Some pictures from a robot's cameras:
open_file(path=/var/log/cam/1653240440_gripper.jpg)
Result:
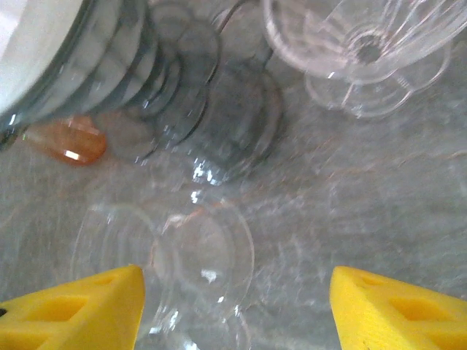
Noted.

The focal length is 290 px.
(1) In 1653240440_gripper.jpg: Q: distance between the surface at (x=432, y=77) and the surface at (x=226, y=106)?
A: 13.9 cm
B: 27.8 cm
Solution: A
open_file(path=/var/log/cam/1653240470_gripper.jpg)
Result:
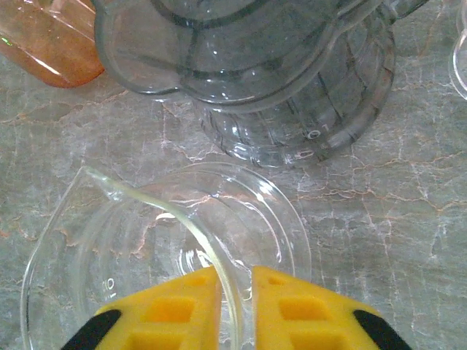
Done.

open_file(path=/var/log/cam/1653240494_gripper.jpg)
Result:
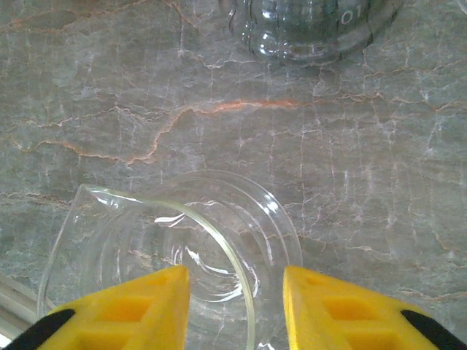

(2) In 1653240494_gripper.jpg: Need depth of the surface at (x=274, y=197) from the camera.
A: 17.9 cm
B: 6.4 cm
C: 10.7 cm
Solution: A
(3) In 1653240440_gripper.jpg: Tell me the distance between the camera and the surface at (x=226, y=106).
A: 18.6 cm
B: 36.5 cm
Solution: A
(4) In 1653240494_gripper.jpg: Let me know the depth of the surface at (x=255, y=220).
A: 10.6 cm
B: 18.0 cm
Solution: B
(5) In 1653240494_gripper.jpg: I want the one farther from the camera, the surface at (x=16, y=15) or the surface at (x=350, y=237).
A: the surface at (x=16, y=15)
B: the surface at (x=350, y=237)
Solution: A
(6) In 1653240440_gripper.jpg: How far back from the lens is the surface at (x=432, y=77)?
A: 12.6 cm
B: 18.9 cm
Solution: B
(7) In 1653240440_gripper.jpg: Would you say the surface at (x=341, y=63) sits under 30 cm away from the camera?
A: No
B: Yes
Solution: B
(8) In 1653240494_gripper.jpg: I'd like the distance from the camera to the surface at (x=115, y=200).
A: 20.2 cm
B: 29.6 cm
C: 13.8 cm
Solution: A
